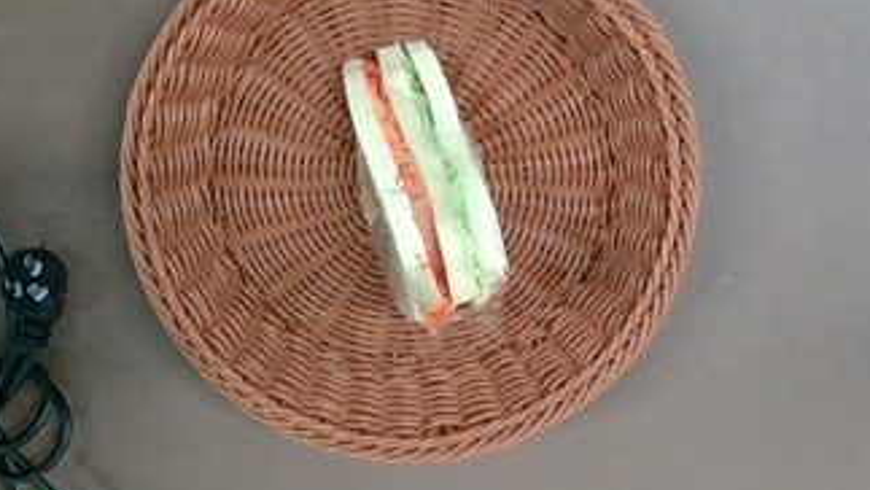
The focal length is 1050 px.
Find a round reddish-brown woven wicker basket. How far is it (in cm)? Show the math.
Position in the image: (230, 184)
Edges: (119, 177), (698, 177)
Span in the image = 698 - 119 = 579 px
Physical span: about 29.3 cm
Depth = focal length * physical span / span in the image = 1050 * 29.3 / 579 = 53.1 cm
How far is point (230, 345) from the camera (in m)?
0.56
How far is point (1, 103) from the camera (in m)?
0.57
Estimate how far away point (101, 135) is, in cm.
57.9
